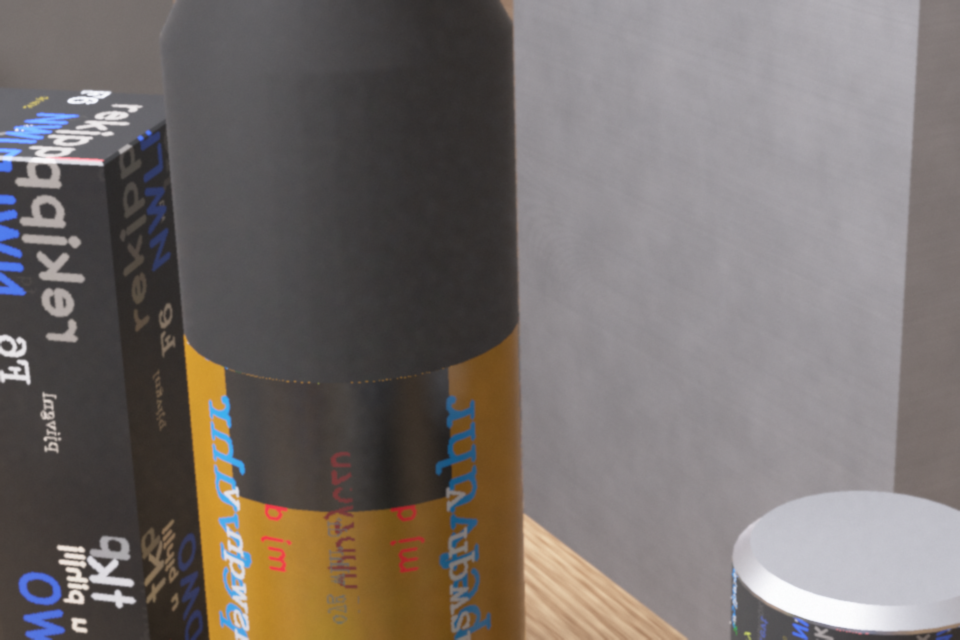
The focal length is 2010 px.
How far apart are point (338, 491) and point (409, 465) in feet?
0.062

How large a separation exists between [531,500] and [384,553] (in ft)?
4.034

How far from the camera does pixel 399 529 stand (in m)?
0.505

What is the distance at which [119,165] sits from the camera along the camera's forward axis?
0.534 m

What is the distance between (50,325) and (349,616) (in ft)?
0.383

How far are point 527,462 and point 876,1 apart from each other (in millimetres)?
641

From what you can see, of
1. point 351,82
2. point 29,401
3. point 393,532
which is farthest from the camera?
point 29,401

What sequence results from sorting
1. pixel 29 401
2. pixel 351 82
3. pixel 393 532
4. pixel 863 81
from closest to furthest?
pixel 351 82 → pixel 393 532 → pixel 29 401 → pixel 863 81

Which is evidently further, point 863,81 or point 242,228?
point 863,81

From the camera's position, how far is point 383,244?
47.8 cm

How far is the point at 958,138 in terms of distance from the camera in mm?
1212

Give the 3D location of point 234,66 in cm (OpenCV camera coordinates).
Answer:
(-5.7, -5.9, 46.6)

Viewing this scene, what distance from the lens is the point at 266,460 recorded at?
0.502 m

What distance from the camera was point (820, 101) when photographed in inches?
49.79

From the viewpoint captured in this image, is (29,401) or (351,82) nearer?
(351,82)

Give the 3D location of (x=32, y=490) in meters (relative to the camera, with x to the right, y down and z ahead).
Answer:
(-0.126, 0.048, 0.567)

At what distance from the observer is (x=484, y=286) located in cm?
49.9

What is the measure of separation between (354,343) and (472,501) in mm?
58

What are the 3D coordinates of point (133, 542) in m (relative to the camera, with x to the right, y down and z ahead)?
(-0.097, 0.063, 0.565)

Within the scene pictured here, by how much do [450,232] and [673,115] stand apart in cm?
95.0

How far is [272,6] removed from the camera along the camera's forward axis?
0.464m

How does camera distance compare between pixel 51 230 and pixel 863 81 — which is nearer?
pixel 51 230

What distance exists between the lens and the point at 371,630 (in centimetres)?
51.4
